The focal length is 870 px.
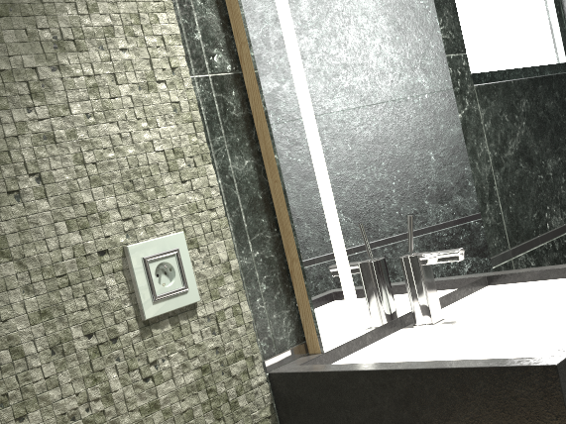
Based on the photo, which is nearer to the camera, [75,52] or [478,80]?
[75,52]

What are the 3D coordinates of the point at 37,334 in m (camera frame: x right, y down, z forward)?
(-0.37, 0.19, 1.36)

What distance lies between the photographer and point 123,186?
150 centimetres

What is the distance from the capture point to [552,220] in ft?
8.40

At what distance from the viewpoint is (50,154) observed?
142 cm

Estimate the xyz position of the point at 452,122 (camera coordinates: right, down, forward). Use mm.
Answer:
(430, -227, 2161)

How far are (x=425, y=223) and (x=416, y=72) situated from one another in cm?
37

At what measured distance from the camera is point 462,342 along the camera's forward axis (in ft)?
6.06

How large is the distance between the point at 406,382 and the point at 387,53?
2.86 ft

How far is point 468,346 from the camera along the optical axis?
1.86 metres

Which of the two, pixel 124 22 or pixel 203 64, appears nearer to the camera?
pixel 124 22

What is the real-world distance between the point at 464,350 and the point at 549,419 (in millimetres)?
590

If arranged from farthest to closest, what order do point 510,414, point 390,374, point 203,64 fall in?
point 203,64 → point 390,374 → point 510,414

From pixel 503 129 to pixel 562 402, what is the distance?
1.31 m

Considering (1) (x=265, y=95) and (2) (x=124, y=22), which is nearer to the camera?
(2) (x=124, y=22)

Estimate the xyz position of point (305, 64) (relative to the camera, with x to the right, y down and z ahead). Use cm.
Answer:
(5, -30, 180)

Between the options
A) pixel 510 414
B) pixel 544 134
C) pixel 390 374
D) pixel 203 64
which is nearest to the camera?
pixel 510 414

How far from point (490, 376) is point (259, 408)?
0.50 m

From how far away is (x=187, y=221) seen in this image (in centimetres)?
159

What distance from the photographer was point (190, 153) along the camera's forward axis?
5.29ft

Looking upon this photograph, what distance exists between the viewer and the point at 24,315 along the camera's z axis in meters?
1.35

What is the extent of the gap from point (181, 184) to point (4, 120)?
338mm

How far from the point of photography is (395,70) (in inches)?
79.5
